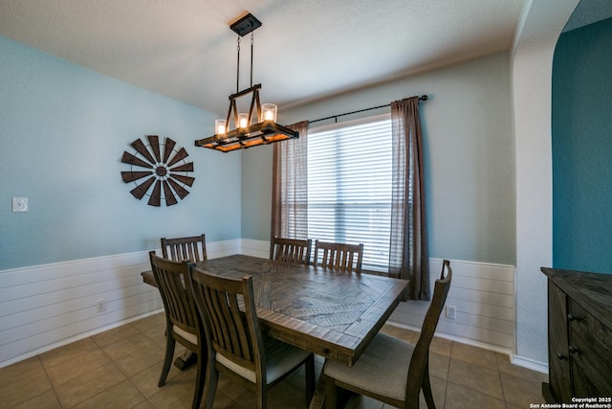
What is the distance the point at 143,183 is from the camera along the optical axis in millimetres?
2867

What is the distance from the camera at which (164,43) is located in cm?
208

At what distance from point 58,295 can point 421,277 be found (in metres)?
3.39

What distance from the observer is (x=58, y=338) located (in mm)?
2252

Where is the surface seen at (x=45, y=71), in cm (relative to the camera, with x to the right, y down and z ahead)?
(-235, -120, 222)

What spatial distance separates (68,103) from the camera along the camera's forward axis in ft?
7.73

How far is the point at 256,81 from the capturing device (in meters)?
2.73

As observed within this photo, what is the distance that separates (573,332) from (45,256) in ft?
12.5

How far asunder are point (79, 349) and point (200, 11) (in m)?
3.00

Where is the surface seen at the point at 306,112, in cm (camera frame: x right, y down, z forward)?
(1, -124, 333)

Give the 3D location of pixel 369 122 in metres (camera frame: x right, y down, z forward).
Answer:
(0.73, -0.94, 2.80)

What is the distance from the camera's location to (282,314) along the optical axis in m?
1.29

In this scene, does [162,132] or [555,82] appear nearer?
[555,82]

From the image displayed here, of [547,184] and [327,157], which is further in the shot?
[327,157]

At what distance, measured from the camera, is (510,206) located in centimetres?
215

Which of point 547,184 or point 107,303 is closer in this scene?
point 547,184

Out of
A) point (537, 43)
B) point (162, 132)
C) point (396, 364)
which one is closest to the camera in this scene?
point (396, 364)

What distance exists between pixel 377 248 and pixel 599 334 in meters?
1.76

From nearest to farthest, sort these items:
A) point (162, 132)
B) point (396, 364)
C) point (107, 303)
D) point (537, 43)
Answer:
point (396, 364) < point (537, 43) < point (107, 303) < point (162, 132)

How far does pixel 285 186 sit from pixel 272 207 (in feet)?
1.24

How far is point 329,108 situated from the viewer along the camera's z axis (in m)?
3.11

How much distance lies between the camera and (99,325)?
8.24ft

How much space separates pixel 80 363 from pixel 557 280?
345 centimetres
